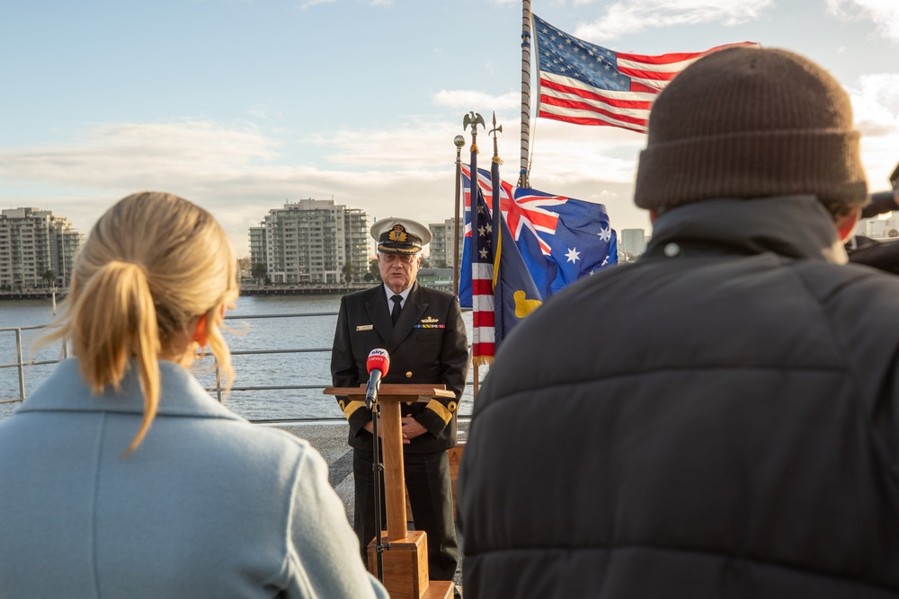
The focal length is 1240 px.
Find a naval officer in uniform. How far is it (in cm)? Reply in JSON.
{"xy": [412, 361], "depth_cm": 483.8}
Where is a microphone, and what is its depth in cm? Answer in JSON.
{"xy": [376, 374], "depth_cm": 377.7}
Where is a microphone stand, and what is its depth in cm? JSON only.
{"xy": [378, 487], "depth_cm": 378.8}
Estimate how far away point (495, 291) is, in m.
5.893
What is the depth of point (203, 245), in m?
2.395
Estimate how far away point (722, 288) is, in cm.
204.2
